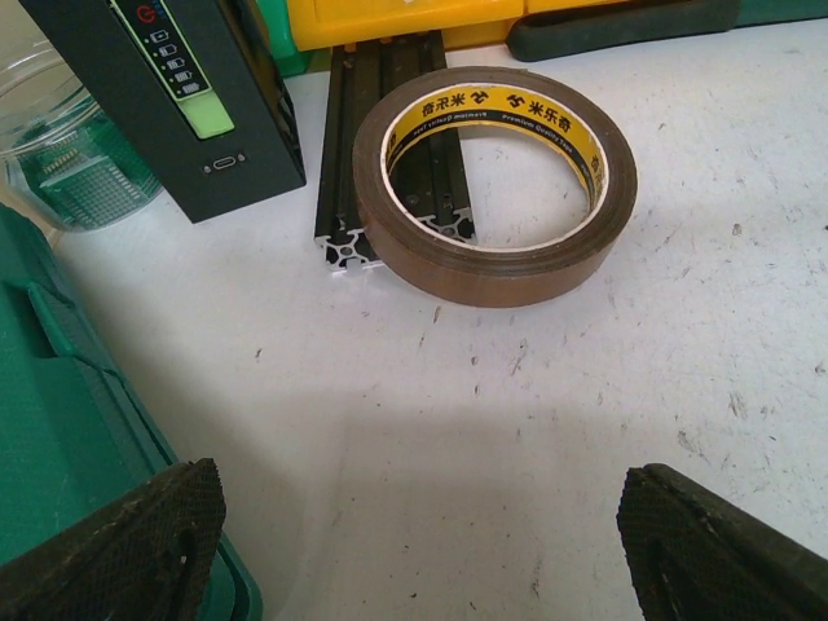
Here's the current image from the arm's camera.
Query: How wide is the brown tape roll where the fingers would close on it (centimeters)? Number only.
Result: 9
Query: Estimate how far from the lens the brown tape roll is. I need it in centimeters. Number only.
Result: 19
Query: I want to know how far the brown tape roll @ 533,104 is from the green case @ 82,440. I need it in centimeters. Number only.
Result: 18
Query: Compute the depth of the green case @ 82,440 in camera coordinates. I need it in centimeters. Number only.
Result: 13
